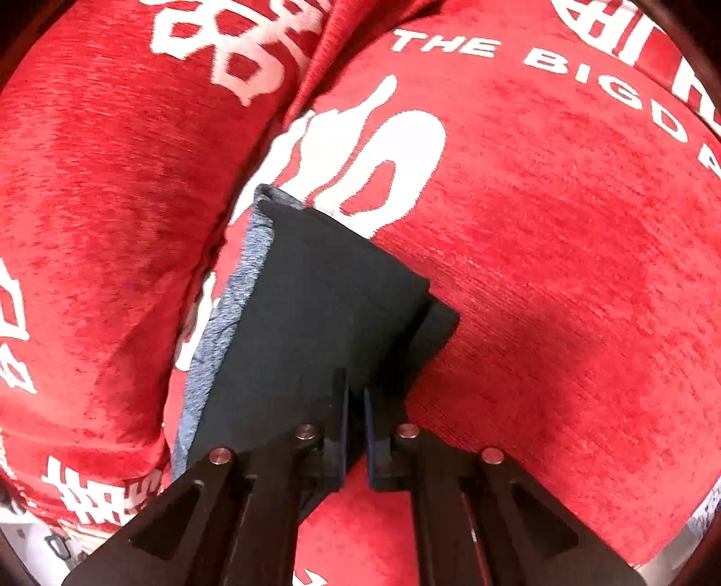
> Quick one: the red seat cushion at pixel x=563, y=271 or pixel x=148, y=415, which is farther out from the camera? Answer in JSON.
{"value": "pixel x=148, y=415"}
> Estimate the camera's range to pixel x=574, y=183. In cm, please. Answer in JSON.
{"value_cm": 8.8}
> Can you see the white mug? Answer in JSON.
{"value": false}
